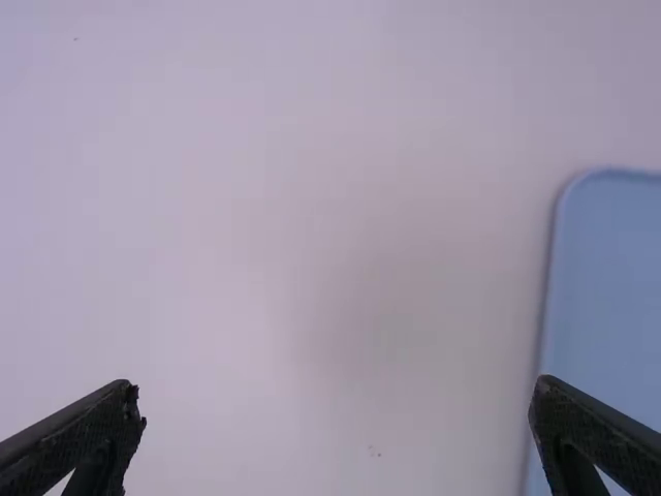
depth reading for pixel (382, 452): 26.1cm
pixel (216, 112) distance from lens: 28.5cm
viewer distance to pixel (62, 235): 28.1cm
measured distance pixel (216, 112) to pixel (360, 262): 14.7cm
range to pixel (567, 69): 27.8cm
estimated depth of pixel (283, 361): 26.8cm
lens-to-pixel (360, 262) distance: 27.2cm
